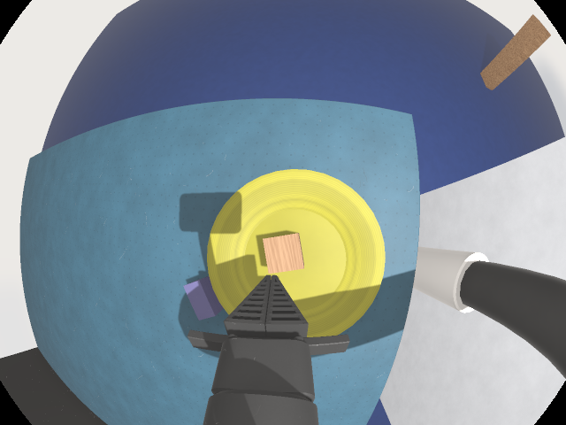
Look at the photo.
Question: how far is it pixel 113,126 to pixel 361,88
[A] 700 mm
[B] 1340 mm
Answer: B

Question: Report the point-to-point distance between the cube near 284,253 and the block near 202,298.
[A] 72 mm
[B] 117 mm
Answer: B

Question: Let me know the depth of the cube near 284,253.
[A] 201 mm
[B] 343 mm
[C] 118 mm
Answer: A

Question: Find the distance between the plate near 325,244 and the camera.
[A] 137 mm
[B] 396 mm
[C] 233 mm
Answer: C

Question: Looking from the camera, how much further away is pixel 147,52 than pixel 361,88?
[A] 1003 mm
[B] 165 mm
[C] 301 mm
[D] 549 mm
Answer: C

Question: Depth reading at the block near 202,298?
[A] 218 mm
[B] 130 mm
Answer: A

Question: Checking: how far is pixel 317,163 from my camera right now?
[A] 247 mm
[B] 75 mm
[C] 450 mm
[D] 136 mm
Answer: A

Question: With pixel 445,269 as zero, what's the depth of pixel 317,42?
[A] 575 mm
[B] 347 mm
[C] 1576 mm
[D] 952 mm
Answer: D

